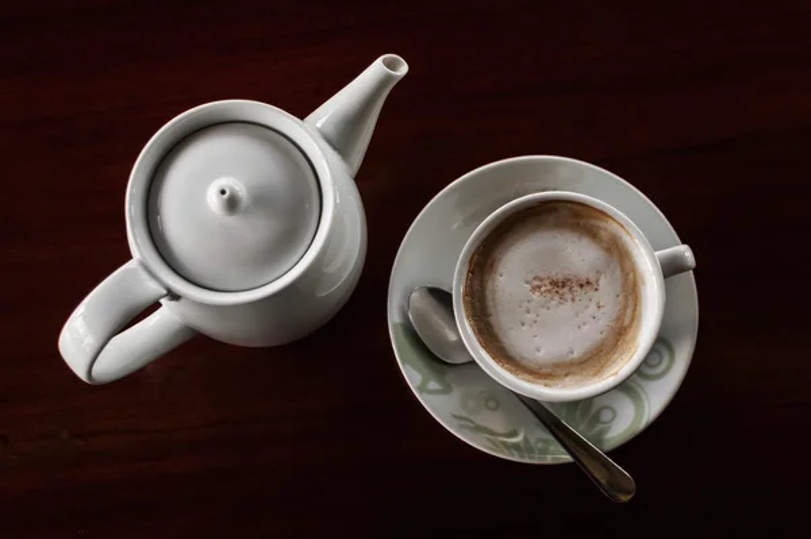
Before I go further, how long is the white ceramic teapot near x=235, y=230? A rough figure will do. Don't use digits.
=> Nineteen centimetres
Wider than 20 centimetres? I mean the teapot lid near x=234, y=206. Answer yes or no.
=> No
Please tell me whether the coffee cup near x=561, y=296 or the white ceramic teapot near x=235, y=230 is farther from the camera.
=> The coffee cup
